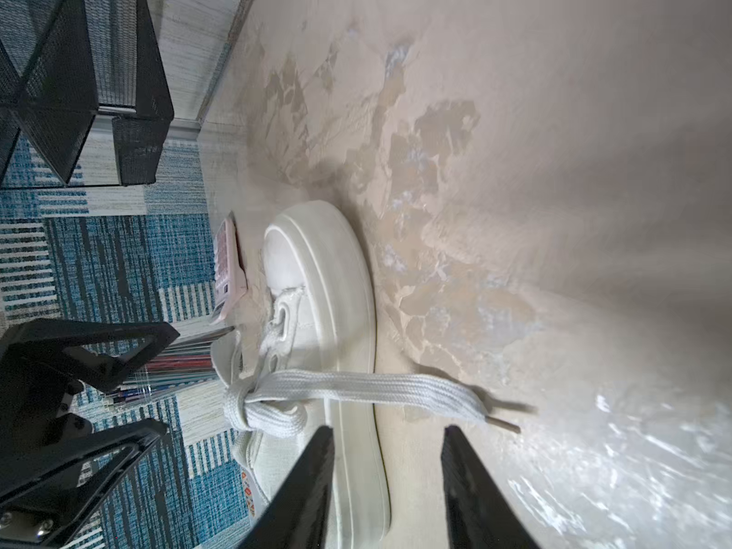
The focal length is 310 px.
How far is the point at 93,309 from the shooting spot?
0.611 m

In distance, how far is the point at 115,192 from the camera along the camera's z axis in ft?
2.050

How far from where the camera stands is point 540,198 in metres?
0.111

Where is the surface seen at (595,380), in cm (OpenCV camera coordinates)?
(8.2, 3.6, 10.5)

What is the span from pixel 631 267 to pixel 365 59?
0.557ft

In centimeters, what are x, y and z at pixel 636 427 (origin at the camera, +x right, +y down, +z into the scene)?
(9.0, 4.8, 9.7)

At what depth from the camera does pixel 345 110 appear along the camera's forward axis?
206 millimetres

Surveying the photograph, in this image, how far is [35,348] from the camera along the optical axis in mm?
206

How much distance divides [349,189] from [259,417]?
0.147 m

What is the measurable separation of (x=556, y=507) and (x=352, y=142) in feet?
0.690

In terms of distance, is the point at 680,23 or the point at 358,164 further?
the point at 358,164

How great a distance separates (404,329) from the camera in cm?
19.1

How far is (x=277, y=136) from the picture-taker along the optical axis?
0.302 metres

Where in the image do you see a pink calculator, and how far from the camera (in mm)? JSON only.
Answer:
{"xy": [229, 261], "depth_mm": 463}

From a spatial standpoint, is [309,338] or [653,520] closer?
[653,520]

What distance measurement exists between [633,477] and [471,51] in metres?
0.162

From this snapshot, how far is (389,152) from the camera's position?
17.7cm

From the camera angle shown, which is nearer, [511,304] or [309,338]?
[511,304]
